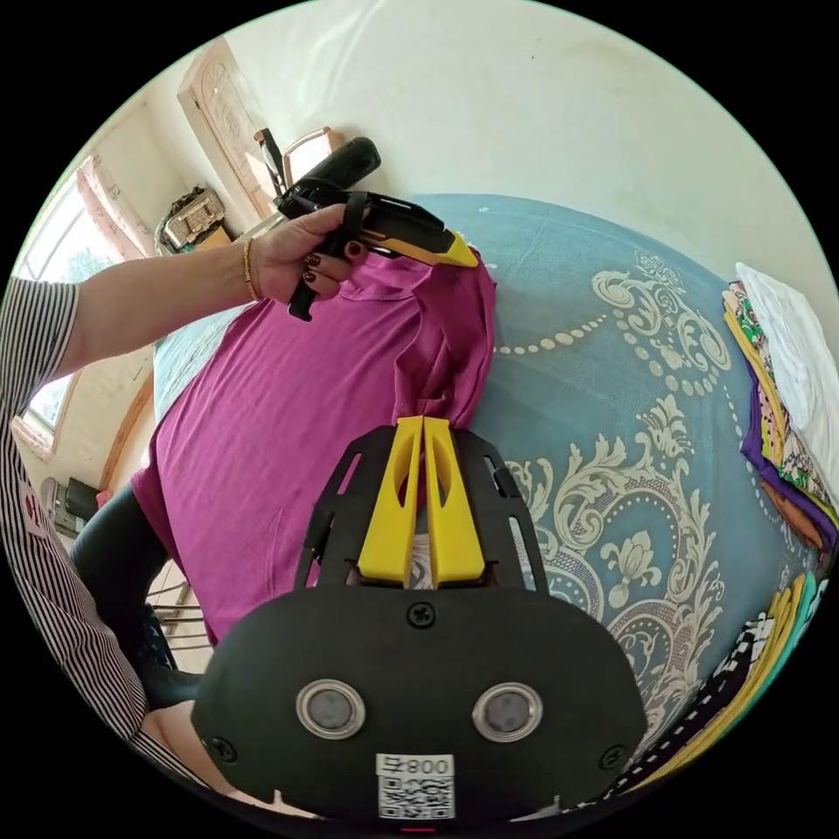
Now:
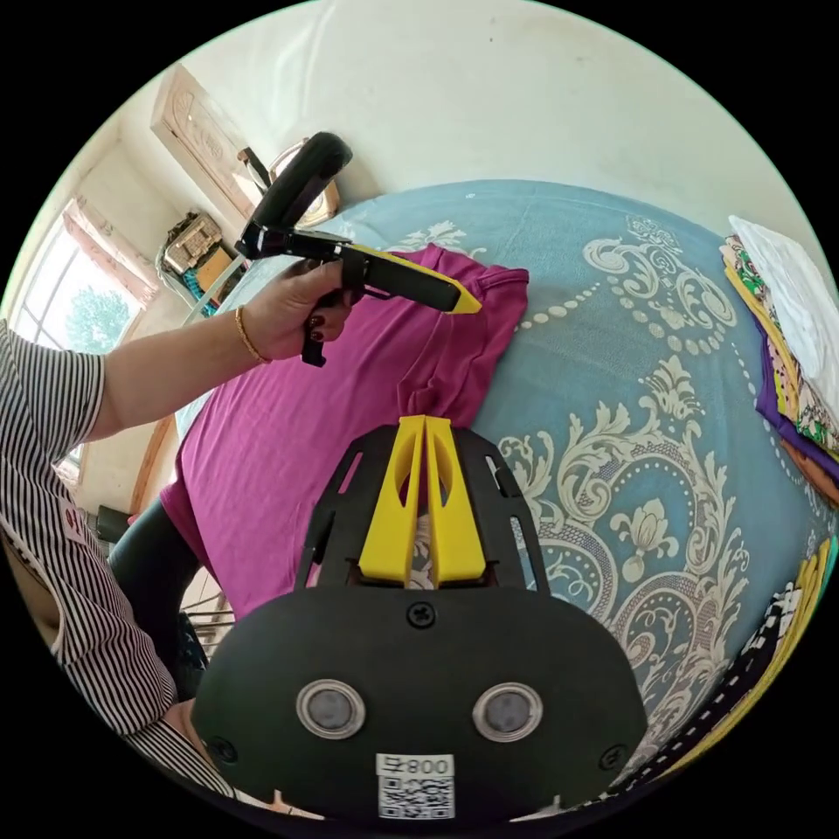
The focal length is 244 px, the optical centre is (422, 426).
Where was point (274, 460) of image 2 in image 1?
[257, 458]
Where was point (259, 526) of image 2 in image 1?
[236, 528]
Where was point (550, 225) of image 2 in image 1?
[561, 251]
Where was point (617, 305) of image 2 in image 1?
[621, 339]
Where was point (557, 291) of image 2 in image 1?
[564, 318]
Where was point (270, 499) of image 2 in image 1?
[250, 500]
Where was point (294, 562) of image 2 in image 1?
[273, 568]
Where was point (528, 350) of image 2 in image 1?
[533, 375]
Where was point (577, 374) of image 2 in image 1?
[579, 404]
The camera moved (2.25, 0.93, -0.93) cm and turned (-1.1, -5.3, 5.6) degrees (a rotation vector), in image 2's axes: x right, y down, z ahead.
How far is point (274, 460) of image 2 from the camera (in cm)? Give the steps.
In image 1: (257, 458)
Lens distortion: too large to triangulate
Depth by eye: about 30.8 cm
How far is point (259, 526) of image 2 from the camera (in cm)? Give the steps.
In image 1: (236, 528)
Lens distortion: too large to triangulate
Depth by eye: about 26.8 cm
